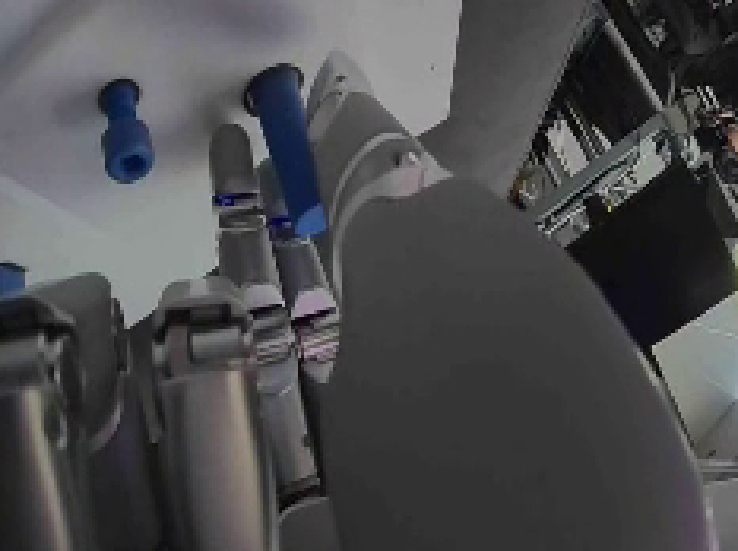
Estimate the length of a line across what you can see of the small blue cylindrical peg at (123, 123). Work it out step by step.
Real size ≈ 2.4 cm
Endpoints: (116, 80), (133, 183)
Apparent size = sqrt((133 - 116)^2 + (183 - 80)^2) = 104 px
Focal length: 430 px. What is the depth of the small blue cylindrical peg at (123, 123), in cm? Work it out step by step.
Depth = focal length * real size / apparent size = 430 * 2.4 / 104 = 9.9 cm
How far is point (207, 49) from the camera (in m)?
0.11
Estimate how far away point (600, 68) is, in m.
1.26
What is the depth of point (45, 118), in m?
0.09
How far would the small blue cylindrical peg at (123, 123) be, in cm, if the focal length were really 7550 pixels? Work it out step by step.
Depth = focal length * real size / apparent size = 7550 * 2.4 / 104 = 174.2 cm
